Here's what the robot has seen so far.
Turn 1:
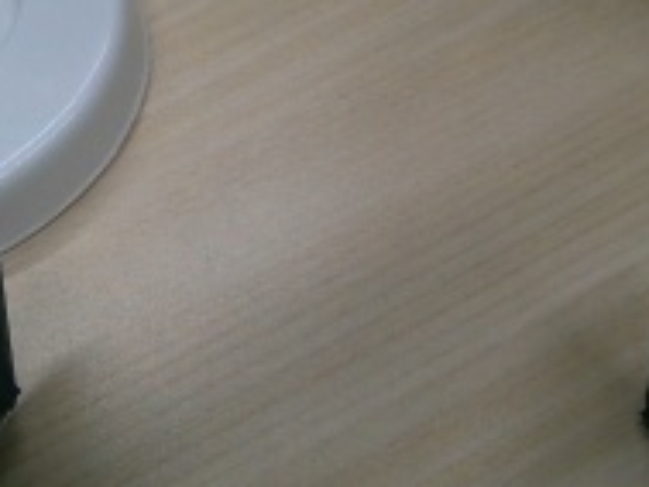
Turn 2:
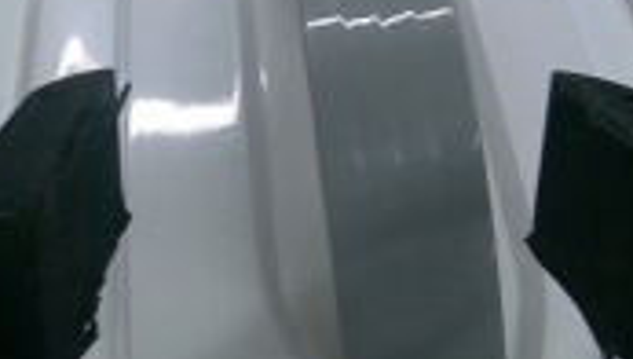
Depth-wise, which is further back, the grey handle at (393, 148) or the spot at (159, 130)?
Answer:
The spot at (159, 130).
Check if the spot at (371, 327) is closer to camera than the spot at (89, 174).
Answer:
Nope.
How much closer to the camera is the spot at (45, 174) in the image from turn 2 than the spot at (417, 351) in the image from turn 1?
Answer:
0.035 m.
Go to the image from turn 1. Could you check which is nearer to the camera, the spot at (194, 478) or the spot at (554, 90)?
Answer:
The spot at (194, 478).
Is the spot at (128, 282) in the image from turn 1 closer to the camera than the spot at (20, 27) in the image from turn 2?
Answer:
Yep.
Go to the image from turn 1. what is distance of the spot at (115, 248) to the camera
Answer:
Around 0.112 m.
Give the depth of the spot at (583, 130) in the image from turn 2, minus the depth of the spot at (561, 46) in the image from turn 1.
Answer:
-0.042 m.
